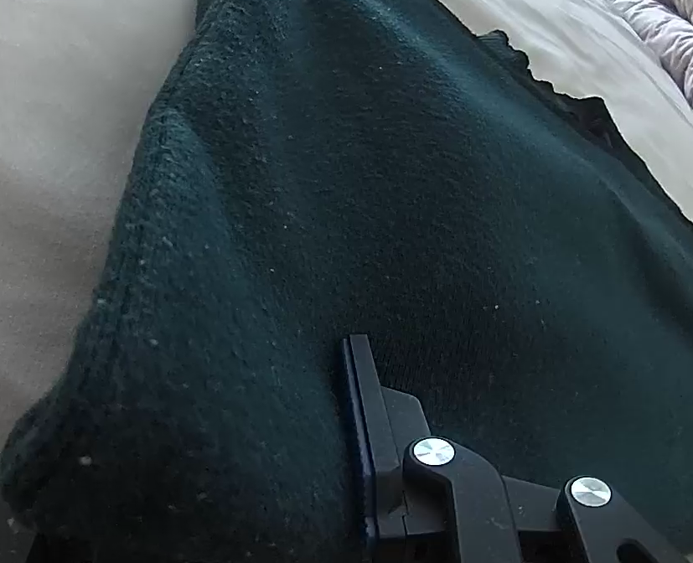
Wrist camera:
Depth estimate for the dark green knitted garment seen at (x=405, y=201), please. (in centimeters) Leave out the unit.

15.1

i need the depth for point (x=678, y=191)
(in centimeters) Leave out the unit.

44.1

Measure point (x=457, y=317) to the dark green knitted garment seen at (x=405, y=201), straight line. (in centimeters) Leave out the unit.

3.7

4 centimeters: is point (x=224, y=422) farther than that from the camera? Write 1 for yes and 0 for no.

1

